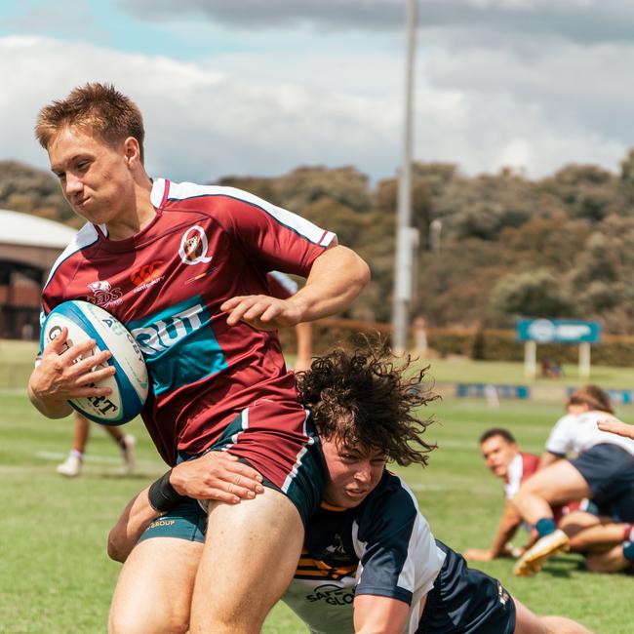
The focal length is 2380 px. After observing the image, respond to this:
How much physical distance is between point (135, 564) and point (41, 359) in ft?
2.93

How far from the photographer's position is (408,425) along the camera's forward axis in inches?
353

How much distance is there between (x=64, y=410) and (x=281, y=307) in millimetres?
1532

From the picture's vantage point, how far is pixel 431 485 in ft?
90.4

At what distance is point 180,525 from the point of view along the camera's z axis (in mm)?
8523

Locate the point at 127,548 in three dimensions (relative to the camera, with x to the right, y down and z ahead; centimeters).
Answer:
(-74, 90, 922)

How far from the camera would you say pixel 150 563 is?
325 inches

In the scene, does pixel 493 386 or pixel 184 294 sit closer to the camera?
pixel 184 294

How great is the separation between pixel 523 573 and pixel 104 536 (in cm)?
415

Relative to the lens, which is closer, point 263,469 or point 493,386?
point 263,469

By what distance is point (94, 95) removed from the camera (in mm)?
8484

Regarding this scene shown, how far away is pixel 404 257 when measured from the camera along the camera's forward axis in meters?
74.8

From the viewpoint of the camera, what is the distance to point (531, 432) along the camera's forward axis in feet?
149

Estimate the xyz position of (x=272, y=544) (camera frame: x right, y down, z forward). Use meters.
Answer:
(-0.15, 0.75, 7.80)

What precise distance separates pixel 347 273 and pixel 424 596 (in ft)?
5.40

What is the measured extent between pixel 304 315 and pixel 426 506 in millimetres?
15782

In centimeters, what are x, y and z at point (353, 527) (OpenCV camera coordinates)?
(14, 79, 889)

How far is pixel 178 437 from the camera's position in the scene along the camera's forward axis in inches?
344

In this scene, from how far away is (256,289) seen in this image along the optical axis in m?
8.85

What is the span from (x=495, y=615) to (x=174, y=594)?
6.37 feet
